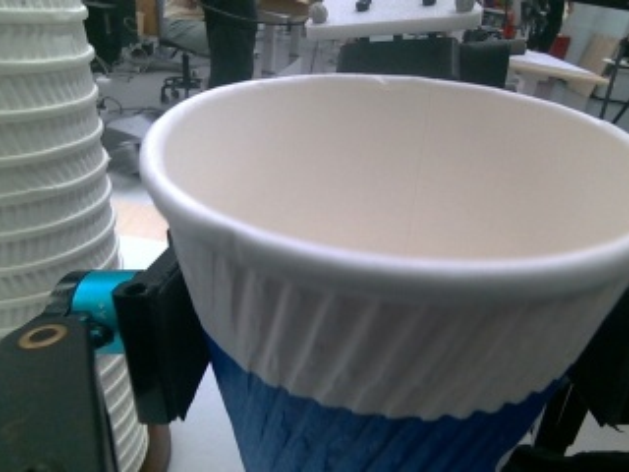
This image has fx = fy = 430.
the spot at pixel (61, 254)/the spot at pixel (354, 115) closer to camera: the spot at pixel (354, 115)
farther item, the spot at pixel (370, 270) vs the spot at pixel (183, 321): the spot at pixel (183, 321)
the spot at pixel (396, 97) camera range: 9.7cm
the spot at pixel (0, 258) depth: 16.6cm
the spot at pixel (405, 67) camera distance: 13.9cm
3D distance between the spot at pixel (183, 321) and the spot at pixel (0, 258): 12.7cm
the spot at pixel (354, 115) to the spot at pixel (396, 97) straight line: 1.0cm
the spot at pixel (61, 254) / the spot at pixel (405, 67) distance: 15.3cm
